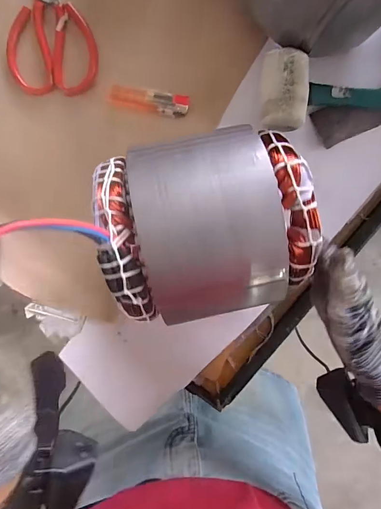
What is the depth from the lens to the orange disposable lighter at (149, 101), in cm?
37.0
